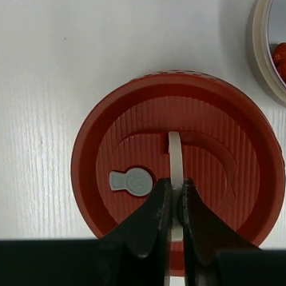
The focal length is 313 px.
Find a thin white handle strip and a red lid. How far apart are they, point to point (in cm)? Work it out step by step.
Thin white handle strip: at (174, 145), depth ≈ 15.2 cm
Red lid: at (233, 161), depth ≈ 15.9 cm
Offset across the image ≈ 3.1 cm
Depth offset = 15.9 − 15.2 = 0.7 cm
Straight-line distance = √(offset across the image² + depth offset²) = √(3.1² + 0.7²) = 3.2 cm
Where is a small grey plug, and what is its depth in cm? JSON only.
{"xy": [131, 182], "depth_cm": 16.1}
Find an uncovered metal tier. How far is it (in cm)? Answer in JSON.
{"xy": [265, 65], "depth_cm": 19.7}
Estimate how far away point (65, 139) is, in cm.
25.6
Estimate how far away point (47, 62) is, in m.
0.24
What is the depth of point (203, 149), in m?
0.16
